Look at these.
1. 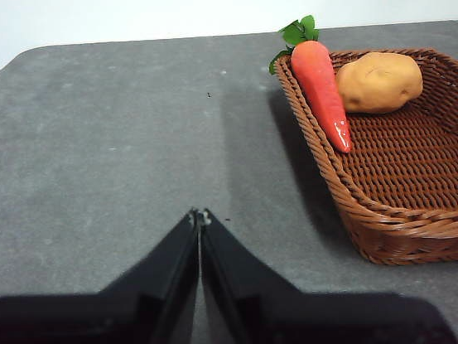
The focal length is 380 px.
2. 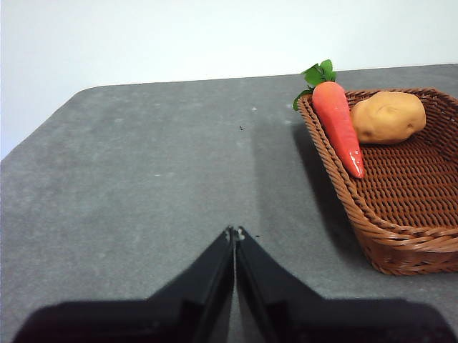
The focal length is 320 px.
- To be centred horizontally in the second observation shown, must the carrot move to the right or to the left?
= left
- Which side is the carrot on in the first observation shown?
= right
